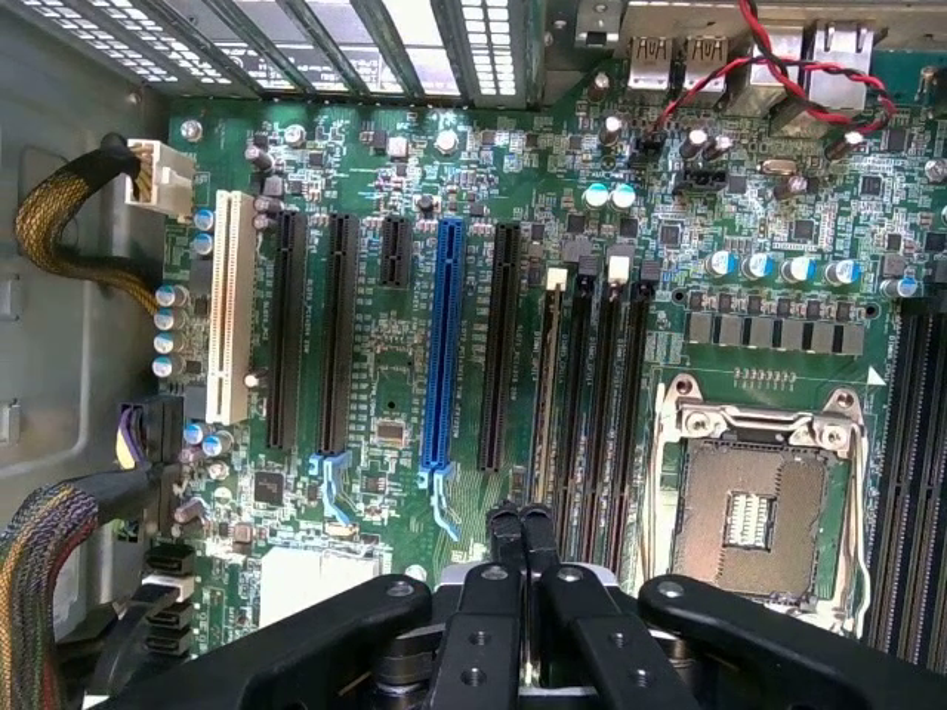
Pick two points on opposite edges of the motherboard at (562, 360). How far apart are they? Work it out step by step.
True span ≈ 27.2 cm
Edge pixels: (156, 371), (897, 351)
Span in pixels = √((897 - 156)² + (371 - 351)²) = 741 px
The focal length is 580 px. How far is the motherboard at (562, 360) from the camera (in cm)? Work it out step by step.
Distance from the camera = focal length × true span / span in pixels = 580 × 27.2 / 741 = 21.3 cm
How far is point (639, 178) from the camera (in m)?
0.208
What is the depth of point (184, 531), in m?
0.226
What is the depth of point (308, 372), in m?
0.225
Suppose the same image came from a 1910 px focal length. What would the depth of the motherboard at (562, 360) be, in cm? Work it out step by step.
Distance from the camera = focal length × true span / span in pixels = 1910 × 27.2 / 741 = 70.1 cm
